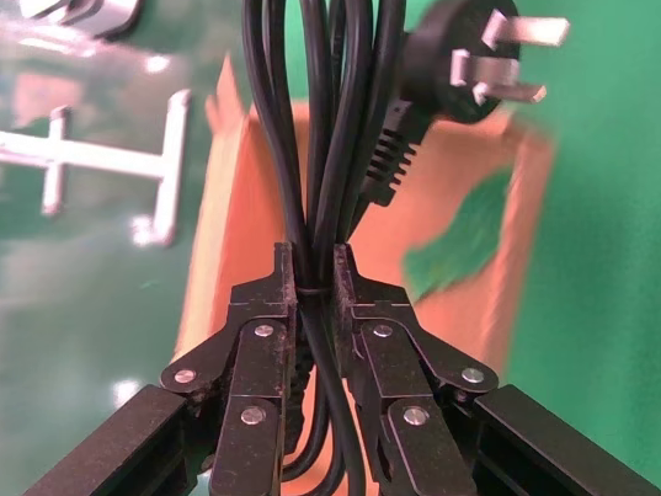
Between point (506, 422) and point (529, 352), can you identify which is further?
point (529, 352)

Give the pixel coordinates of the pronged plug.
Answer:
[472, 56]

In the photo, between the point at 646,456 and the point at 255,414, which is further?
the point at 646,456

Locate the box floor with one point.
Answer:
[392,238]

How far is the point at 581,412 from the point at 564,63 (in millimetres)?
174

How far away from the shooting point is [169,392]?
0.333 feet

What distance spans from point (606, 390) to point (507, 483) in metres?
0.191

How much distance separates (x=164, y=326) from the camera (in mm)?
497

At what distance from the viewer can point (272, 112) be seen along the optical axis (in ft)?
0.503

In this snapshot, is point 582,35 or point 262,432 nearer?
point 262,432

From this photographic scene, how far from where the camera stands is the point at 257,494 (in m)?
0.077

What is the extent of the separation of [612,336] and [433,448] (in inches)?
8.29

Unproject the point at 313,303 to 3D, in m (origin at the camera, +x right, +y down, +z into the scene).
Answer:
(-0.006, 0.017, 0.161)

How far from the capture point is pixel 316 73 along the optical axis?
0.482 ft

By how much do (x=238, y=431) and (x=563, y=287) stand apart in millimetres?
229

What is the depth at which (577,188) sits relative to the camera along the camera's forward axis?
0.275m

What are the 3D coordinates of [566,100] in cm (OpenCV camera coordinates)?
(11.7, -7.4, 28.0)

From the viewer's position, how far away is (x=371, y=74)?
0.147 meters

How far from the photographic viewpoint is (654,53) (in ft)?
0.844
